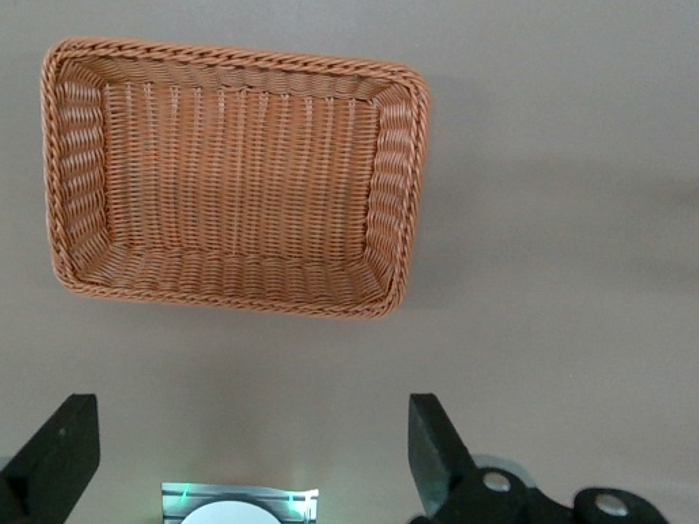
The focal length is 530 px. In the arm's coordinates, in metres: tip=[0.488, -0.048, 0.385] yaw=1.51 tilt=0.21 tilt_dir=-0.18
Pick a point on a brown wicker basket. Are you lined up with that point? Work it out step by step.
Brown wicker basket: at (224, 177)
Spot straight below the gripper: (286, 156)
Offset right in the picture ≈ -0.065 m
Offset up in the picture ≈ -0.021 m
Picture right, in the arm's axes = (cos(yaw), sin(yaw)) = (cos(1.51), sin(1.51)) = (0.061, 0.998)
Picture up, in the arm's axes = (-sin(yaw), cos(yaw)) = (-0.998, 0.061)
Move = offset right * picture right + offset up * picture up = -0.065 * (0.061, 0.998) + (-0.021) * (-0.998, 0.061) = (0.017, -0.066) m
New position = tip + move = (0.488, -0.048) + (0.017, -0.066) = (0.505, -0.114) m
Length of the move = sqrt(0.017^2 + (-0.066)^2) = 0.068 m
Lined up (within 0.02 m)? 0.068 >= 0.02, so no
